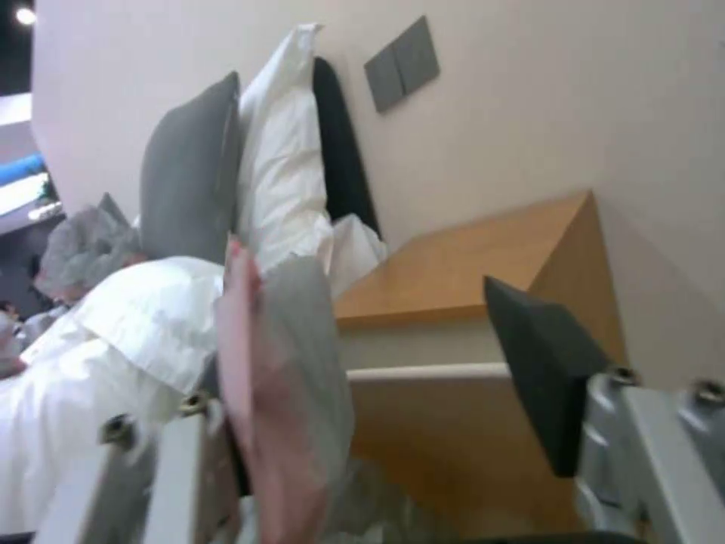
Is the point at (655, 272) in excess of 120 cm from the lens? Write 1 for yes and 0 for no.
0

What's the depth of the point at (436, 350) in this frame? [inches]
It's 19.6 in away.

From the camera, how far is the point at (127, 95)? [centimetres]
Roughly 174.6 cm.

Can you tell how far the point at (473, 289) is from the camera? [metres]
I'd estimate 0.462 m.

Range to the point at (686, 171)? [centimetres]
About 53.0 cm from the camera.

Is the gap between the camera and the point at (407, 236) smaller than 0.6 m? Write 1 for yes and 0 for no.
0

